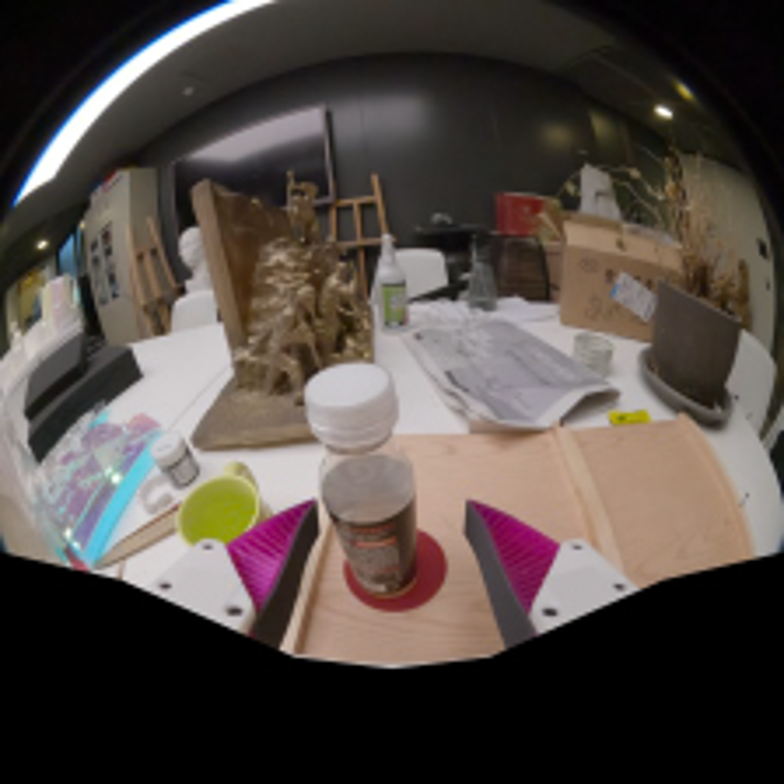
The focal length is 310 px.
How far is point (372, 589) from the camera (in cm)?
20.0
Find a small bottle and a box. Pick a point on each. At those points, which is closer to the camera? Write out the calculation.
Small bottle: at (369, 495), depth ≈ 13.9 cm
Box: at (596, 250), depth ≈ 55.4 cm
Compare the depths: 13.9 < 55.4
Closer to the camera: small bottle
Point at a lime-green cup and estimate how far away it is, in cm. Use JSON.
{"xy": [225, 505], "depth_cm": 22.7}
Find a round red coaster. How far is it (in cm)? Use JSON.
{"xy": [432, 561], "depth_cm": 23.6}
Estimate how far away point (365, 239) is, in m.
2.079
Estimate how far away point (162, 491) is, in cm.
31.3
